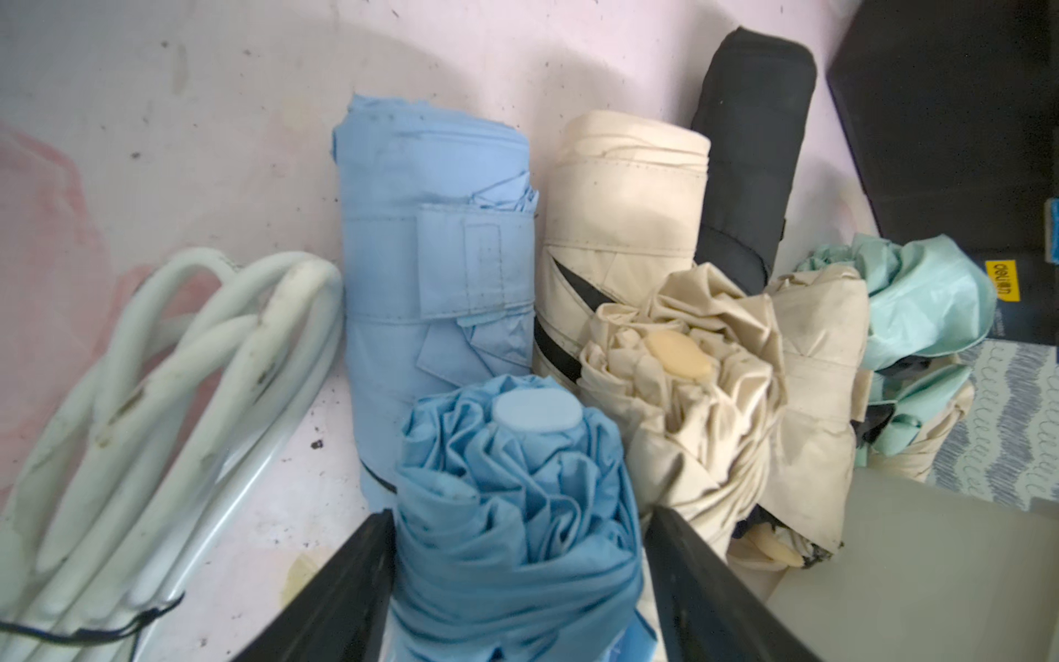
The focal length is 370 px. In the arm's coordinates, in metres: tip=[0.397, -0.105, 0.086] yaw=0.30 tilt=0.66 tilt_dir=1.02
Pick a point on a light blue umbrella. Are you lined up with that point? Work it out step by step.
Light blue umbrella: pixel (516, 458)
Going straight down, the gripper lands at: (522, 532)
Gap right in the picture ≈ -0.010 m
Gap up in the picture ≈ 0.025 m
Picture right, in the arm's axes = (cos(yaw), sin(yaw)) = (cos(0.30), sin(0.30)) = (0.955, 0.296)
Picture up, in the arm's axes = (-sin(yaw), cos(yaw)) = (-0.296, 0.955)
Move = gap right * picture right + gap up * picture up = -0.010 * (0.955, 0.296) + 0.025 * (-0.296, 0.955) = (-0.017, 0.021) m
New position = tip + move = (0.397, -0.105) + (-0.017, 0.021) = (0.380, -0.084) m
Distance to move = sqrt((-0.017)^2 + 0.021^2) = 0.027 m
Lined up (within 0.02 m)? 0.027 >= 0.02, so no
